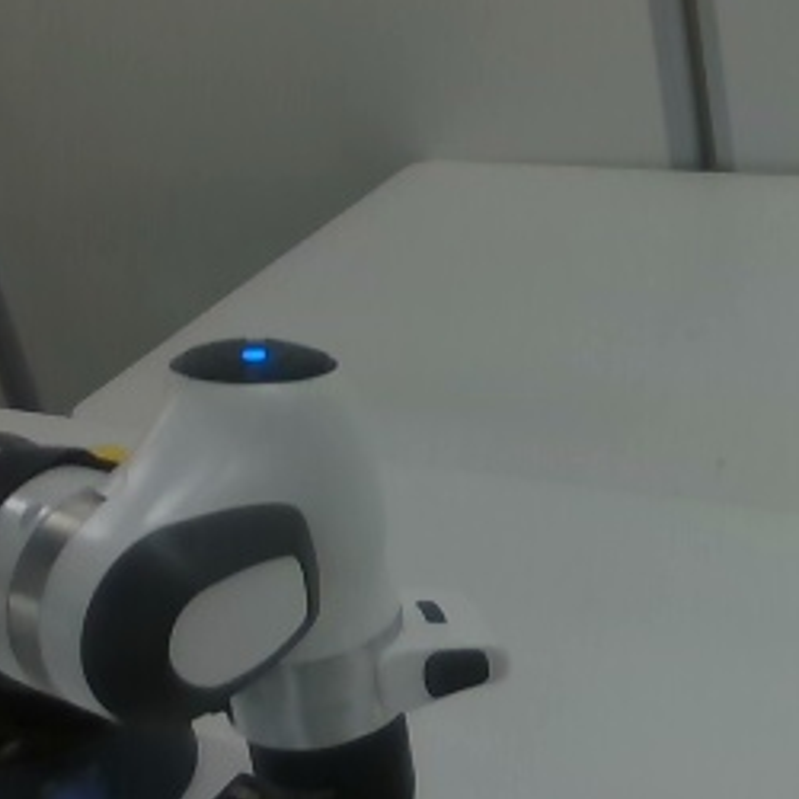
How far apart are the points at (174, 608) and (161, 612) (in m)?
0.005
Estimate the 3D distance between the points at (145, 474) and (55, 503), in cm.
3.9
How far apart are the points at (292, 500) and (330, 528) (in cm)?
2.5
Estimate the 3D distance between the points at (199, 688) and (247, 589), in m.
0.044
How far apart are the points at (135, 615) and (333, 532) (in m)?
0.107
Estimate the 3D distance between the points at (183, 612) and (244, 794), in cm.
23.0
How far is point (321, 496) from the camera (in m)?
0.814
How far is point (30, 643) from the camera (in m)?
0.763
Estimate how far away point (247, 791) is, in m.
0.966
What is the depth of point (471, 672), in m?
0.895
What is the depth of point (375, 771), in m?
0.897
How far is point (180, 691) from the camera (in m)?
0.766
